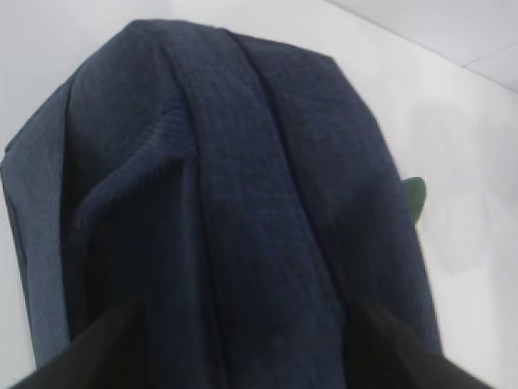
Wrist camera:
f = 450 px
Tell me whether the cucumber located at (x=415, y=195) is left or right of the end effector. Right
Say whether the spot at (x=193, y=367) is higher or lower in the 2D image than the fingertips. Lower
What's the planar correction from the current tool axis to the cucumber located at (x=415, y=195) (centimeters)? Right 17.3 cm, then down 8.1 cm
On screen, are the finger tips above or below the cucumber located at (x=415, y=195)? Below
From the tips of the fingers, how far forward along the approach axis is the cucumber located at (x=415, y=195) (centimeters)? 32.8 cm
